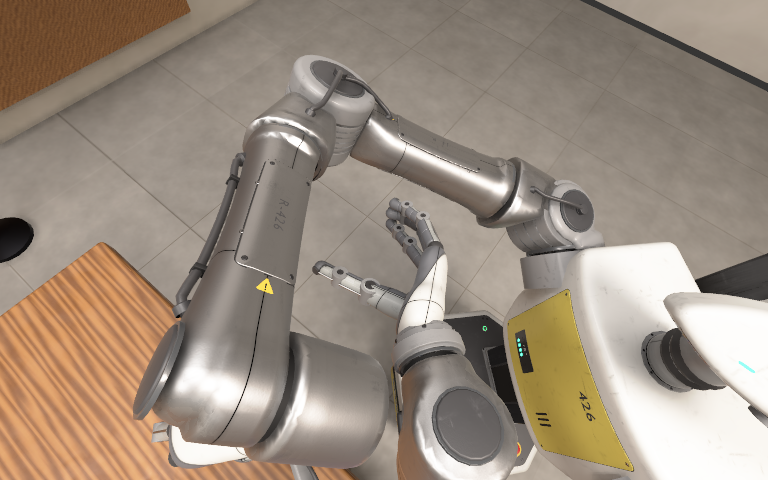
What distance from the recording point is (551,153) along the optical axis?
2031mm

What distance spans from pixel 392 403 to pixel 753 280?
1.215 meters

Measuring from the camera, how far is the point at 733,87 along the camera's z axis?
2.443 m

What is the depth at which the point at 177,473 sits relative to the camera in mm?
633

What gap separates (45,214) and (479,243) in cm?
207.0

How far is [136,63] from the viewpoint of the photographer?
2.031m

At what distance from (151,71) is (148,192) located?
2.858 feet

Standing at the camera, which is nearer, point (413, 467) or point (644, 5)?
point (413, 467)

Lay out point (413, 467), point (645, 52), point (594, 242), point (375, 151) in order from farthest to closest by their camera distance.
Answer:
point (645, 52), point (594, 242), point (375, 151), point (413, 467)

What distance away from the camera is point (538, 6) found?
267.5cm

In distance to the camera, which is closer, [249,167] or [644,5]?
[249,167]

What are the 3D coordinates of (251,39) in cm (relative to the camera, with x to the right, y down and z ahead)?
(-86.3, -130.6, 224.0)

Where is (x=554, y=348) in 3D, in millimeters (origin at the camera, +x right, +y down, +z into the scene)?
(247, 157, 499)

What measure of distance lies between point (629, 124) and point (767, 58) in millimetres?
1265

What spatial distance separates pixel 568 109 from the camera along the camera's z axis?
220.5 cm

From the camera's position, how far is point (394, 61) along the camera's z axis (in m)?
2.264

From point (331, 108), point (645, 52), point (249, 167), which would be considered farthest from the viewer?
point (645, 52)

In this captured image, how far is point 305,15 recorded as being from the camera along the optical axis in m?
2.391

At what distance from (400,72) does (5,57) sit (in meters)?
1.924

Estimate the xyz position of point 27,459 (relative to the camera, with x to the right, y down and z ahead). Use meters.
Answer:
(-0.646, 0.398, 0.623)

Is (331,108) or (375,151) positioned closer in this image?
(331,108)

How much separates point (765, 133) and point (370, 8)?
2.792 meters

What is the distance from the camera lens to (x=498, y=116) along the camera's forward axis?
212.6cm
